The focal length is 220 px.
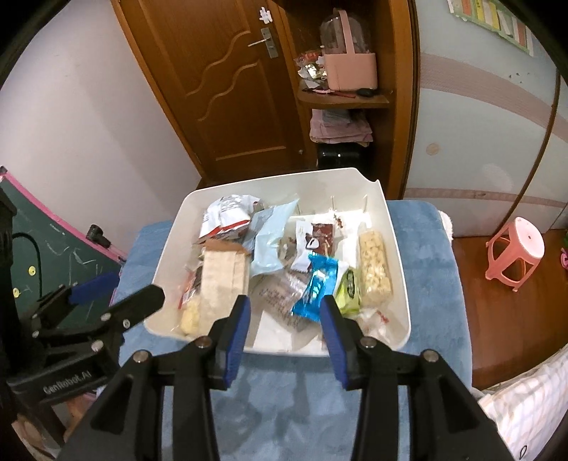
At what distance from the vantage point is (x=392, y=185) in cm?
71.8

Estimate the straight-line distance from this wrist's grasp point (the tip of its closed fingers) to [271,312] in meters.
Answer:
0.154

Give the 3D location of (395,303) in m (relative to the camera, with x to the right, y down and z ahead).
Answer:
(0.114, 0.060, 0.197)

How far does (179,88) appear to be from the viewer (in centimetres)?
97.0

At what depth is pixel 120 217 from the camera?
0.870 m

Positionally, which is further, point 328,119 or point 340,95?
point 328,119

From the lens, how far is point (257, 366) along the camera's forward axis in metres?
0.254

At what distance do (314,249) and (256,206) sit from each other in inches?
5.11

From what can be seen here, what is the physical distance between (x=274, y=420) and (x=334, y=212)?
1.075 ft

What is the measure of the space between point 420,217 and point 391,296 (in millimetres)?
187

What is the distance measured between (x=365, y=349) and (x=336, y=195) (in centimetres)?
29.0

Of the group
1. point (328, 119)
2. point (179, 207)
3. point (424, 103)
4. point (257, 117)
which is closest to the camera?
point (424, 103)

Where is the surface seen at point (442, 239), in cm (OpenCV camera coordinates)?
(25.6, -0.8, 28.4)

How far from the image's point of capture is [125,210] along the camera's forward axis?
35.69 inches

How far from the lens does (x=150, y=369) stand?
57 millimetres

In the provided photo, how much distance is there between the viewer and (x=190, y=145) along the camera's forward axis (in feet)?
4.471

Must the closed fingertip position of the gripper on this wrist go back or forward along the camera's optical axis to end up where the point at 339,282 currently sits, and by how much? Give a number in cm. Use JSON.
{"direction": "forward", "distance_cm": 11.2}

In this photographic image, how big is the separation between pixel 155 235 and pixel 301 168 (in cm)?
123.6

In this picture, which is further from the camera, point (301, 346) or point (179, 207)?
point (179, 207)

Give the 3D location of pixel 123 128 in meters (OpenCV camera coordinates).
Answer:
(-0.871, -0.629, 0.804)

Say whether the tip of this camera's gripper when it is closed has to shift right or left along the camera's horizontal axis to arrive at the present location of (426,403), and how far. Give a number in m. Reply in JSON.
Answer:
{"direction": "right", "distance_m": 0.042}

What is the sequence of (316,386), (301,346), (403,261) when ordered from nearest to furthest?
1. (316,386)
2. (301,346)
3. (403,261)

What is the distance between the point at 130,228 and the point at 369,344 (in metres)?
1.225

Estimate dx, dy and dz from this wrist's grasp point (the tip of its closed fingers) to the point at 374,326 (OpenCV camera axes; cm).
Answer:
(9.8, 5.4, 8.5)

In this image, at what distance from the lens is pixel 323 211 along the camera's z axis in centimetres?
35.9

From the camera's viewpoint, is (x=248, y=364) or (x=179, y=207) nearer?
(x=248, y=364)

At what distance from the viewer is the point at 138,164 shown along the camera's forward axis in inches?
38.04
